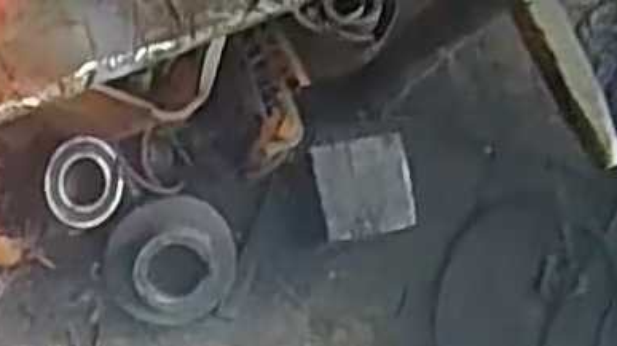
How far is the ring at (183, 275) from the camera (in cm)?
116.0
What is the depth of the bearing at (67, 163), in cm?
111.6
